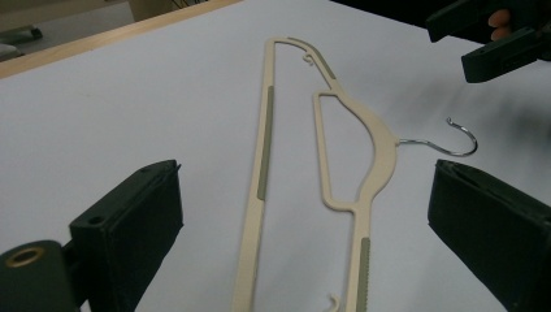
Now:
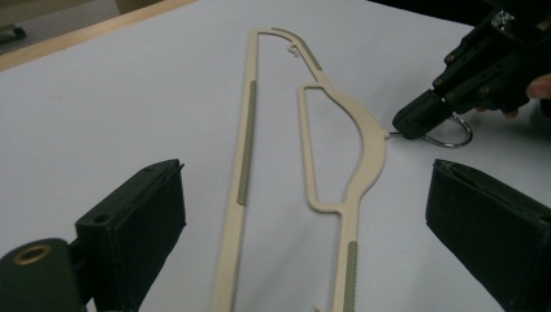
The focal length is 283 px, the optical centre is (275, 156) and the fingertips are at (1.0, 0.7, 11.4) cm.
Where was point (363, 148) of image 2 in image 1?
[375, 152]
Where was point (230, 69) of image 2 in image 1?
[248, 75]
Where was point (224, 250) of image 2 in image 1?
[244, 240]
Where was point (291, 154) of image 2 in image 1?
[307, 155]
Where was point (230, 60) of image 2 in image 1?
[248, 66]
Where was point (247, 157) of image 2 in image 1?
[266, 157]
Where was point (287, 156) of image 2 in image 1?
[303, 157]
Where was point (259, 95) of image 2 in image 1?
[276, 100]
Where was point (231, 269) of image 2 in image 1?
[253, 258]
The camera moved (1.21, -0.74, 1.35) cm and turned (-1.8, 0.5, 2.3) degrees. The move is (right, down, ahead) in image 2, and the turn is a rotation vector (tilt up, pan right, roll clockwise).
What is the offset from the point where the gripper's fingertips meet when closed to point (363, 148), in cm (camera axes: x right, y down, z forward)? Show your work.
In image 1: (375, 152)
Lens distortion: small
With the camera's turn undone = (375, 152) rotated by (1.8, -0.5, -2.3) degrees = (372, 139)
Parallax in x = 372 − 363 = 9 px, too small to triangulate
Depth ≈ 23.4 cm
Right of the camera = (x − centre x) × depth ÷ focal length = (363 − 275) × 23.4 ÷ 283 = 7.3 cm
Down from the camera = (y − centre y) × depth ÷ focal length = (148 − 156) × 23.4 ÷ 283 = -0.7 cm
From the fingertips = (right, down, depth) − fingertips = (7.3, -0.7, 23.4) − (1.0, 0.7, 11.4) = (6.3, -1.4, 12.0) cm
Between the fingers? no
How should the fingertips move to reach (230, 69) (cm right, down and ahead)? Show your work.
In image 1: (248, 75)
Lens distortion: small
With the camera's turn undone = (248, 75) rotated by (1.8, -0.5, -2.3) degrees = (242, 66)
Parallax in x = 242 − 230 = 12 px
Pixels from centre = 242 − 275 = -33 px
Depth = (focal length × move right − pixels from centre × move ahead) ÷ parallax = (283 × 1.21 − (-33) × 1.35) ÷ 12 = (342.43 − (-44.55)) ÷ 12 = 386.98 ÷ 12 = 32.2 cm
Right of the camera = (x − centre x) × depth ÷ focal length = (230 − 275) × 32.2 ÷ 283 = -5.1 cm
Down from the camera = (y − centre y) × depth ÷ focal length = (69 − 156) × 32.2 ÷ 283 = -9.9 cm
From the fingertips = (right, down, depth) − fingertips = (-5.1, -9.9, 32.2) − (1.0, 0.7, 11.4) = (-6.1, -10.6, 20.8) cm
Between the fingers? no
